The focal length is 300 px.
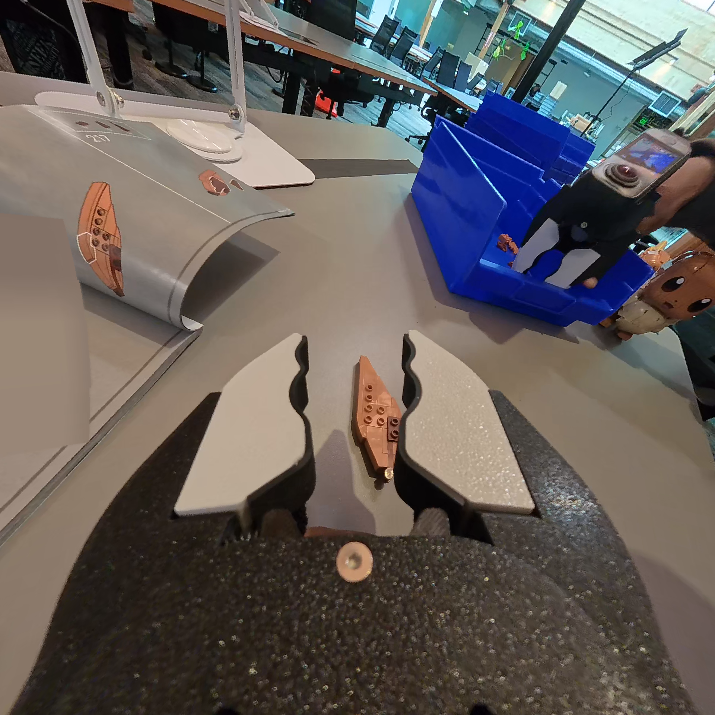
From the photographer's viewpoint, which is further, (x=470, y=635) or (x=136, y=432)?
(x=136, y=432)

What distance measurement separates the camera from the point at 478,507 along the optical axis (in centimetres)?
6.2

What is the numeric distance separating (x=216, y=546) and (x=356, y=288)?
24.7 cm

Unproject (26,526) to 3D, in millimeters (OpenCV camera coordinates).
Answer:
(-122, 63, 111)

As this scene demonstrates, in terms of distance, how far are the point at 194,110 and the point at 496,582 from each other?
52.1 cm

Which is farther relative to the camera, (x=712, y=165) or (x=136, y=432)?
(x=712, y=165)

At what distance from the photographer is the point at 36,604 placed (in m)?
0.101

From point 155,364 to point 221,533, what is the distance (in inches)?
5.15

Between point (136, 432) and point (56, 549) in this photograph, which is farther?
point (136, 432)

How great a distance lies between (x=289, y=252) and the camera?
27.5 cm

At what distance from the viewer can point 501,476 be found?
6.7 centimetres

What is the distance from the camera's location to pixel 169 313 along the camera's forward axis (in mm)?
154

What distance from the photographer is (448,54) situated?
144.78 inches

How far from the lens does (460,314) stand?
0.321 metres

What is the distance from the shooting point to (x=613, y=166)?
229 mm

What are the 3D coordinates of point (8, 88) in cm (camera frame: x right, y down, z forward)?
(-30.7, -23.6, 26.4)

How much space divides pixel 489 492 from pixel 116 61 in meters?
2.140
